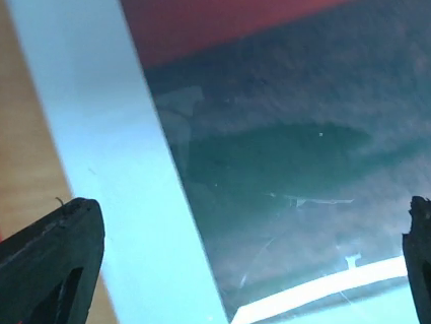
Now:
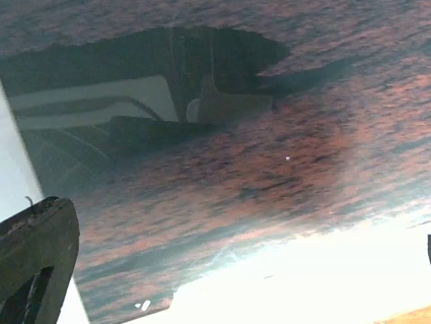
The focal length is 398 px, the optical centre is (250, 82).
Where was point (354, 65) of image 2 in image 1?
[420, 148]
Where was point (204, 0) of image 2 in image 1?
[311, 104]
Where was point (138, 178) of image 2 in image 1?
[264, 227]
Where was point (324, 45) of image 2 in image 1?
[397, 134]
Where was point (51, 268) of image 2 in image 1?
on the gripper
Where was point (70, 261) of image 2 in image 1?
on the gripper
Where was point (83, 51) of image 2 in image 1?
[227, 139]
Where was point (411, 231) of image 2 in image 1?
out of view
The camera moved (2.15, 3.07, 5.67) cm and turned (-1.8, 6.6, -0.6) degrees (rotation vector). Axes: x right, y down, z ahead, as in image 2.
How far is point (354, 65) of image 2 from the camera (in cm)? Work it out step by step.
Same point in image 1: (420, 148)
Lens distortion: small
With the camera's turn undone = (420, 148) rotated by (1.8, -6.6, 0.6) degrees = (367, 134)
Shift in y = 134 - 65 = 69 px
Pixels from centre = 134 - 82 = 52 px
Depth = (focal length · move down - pixels from centre · move ahead) / shift = (398 · 3.07 - 52 · 5.67) / 69 = (1221.86 - 294.84) / 69 = 927.02 / 69 = 13.4 cm
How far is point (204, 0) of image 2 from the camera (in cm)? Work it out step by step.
Same point in image 1: (311, 104)
Lens distortion: small
With the camera's turn undone = (311, 104) rotated by (1.8, -6.6, 0.6) degrees = (264, 92)
Shift in y = 92 - 0 = 92 px
Pixels from centre = 92 - 82 = 10 px
Depth = (focal length · move down - pixels from centre · move ahead) / shift = (398 · 3.07 - 10 · 5.67) / 92 = (1221.86 - 56.7) / 92 = 1165.16 / 92 = 12.7 cm
